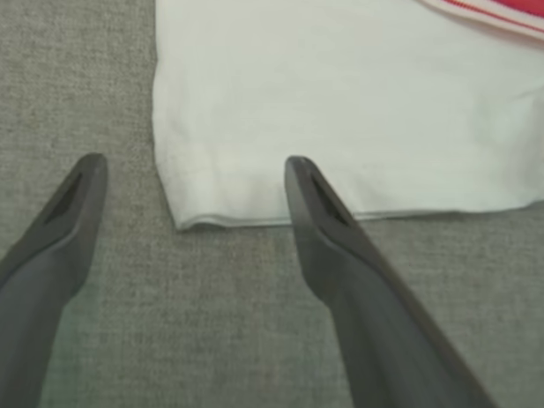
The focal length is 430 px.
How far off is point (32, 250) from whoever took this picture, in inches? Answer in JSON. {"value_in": 2.8}
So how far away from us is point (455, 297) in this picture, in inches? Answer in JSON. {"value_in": 5.0}
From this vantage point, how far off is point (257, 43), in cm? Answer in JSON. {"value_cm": 12.4}
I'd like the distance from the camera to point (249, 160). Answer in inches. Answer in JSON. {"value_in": 4.4}
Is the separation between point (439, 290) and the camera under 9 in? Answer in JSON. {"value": true}
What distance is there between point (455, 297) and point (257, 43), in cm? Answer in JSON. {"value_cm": 8.7}
